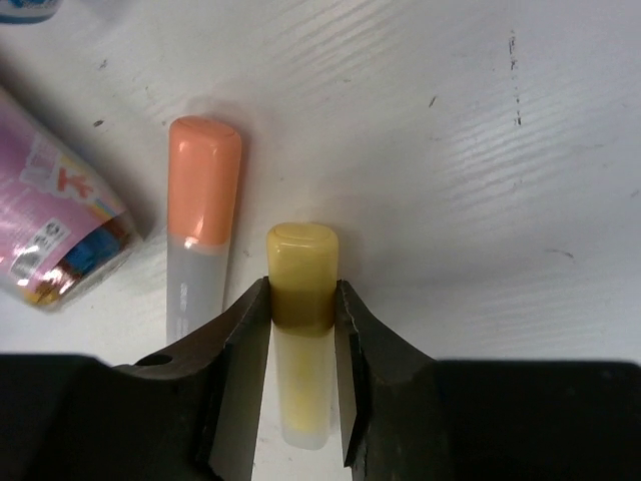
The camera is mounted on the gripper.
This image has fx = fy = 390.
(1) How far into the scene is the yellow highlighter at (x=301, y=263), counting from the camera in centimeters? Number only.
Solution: 13.0
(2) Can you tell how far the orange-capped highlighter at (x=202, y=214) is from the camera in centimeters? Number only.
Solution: 13.3
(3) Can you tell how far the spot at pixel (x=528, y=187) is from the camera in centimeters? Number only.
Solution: 12.2
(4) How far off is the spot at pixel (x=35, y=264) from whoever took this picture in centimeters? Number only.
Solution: 12.5
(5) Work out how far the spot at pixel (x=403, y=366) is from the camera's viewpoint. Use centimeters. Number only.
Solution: 7.3
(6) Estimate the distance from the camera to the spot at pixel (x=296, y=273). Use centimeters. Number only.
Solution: 13.1
